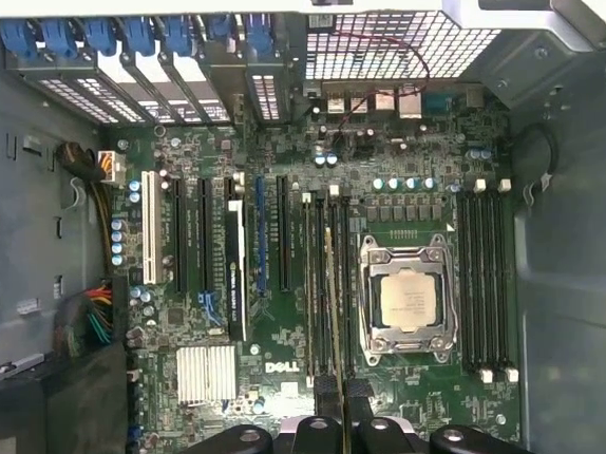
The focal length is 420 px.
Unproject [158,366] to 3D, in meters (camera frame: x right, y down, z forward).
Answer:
(-0.113, 0.110, 0.327)

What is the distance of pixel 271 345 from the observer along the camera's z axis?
329 mm

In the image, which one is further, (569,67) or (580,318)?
(580,318)

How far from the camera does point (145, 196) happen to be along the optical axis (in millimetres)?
318

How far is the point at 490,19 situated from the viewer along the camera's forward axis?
20.4 cm

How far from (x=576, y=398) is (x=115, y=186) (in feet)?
1.176

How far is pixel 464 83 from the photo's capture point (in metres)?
0.310

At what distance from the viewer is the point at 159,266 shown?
12.79 inches

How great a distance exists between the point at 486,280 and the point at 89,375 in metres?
0.291

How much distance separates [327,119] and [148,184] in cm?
14.8

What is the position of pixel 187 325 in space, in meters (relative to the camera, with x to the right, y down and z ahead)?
(-0.091, 0.078, 0.329)

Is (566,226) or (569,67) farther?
(566,226)

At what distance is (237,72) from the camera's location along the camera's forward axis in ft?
0.775

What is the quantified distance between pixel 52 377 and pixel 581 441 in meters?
0.319

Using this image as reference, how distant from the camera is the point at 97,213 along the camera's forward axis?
0.324m

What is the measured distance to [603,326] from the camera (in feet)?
0.782

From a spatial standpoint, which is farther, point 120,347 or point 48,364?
point 120,347

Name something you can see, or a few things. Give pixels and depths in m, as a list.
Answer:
- CPU socket (410, 299): 0.324 m
- case wall (580, 242): 0.260 m
- finned heatsink (207, 373): 0.318 m
